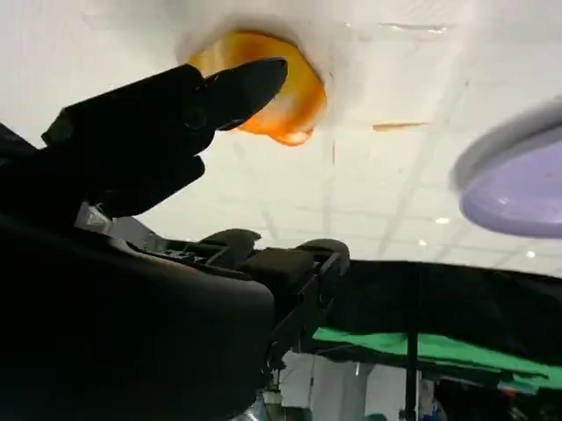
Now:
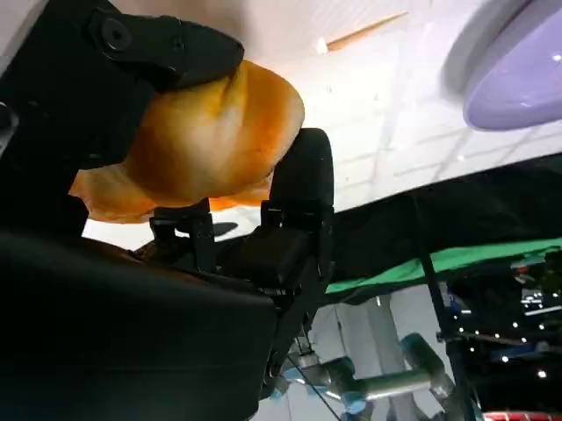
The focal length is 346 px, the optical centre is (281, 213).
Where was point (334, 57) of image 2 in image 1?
[376, 135]
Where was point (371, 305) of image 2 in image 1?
[348, 371]
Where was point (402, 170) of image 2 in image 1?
[410, 240]
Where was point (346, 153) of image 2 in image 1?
[367, 208]
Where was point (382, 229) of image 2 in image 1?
[382, 294]
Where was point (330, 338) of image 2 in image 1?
[299, 391]
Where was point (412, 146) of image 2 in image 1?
[421, 221]
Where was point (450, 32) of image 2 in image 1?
[460, 145]
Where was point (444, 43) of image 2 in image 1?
[455, 151]
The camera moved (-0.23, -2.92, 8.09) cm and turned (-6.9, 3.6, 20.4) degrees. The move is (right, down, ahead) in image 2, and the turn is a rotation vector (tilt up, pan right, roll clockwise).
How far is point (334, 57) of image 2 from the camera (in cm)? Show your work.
In image 1: (376, 135)
Lens distortion: small
Corrected for the turn = (376, 135) rotated by (6.9, -3.6, -20.4) degrees = (315, 66)
Disparity in x = 315 − 334 = -19 px
Pixels from centre = 315 − 281 = 34 px
Depth = (focal length × move right − pixels from centre × move ahead) / disparity = (346 × (-0.23) − 34 × 8.09) / (-19) = (-79.58 − 275.06) / (-19) = -354.64 / (-19) = 18.7 cm
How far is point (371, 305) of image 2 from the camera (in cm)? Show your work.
In image 1: (348, 371)
Lens distortion: small
Corrected for the turn = (348, 371) rotated by (6.9, -3.6, -20.4) degrees = (365, 295)
Disparity in y = 295 − 305 = -10 px
Pixels from centre = 295 − 213 = 82 px
Depth = (focal length × move down − pixels from centre × move ahead) / disparity = (346 × (-2.92) − 82 × 8.09) / (-10) = (-1010.32 − 663.38) / (-10) = -1673.7 / (-10) = 167.4 cm
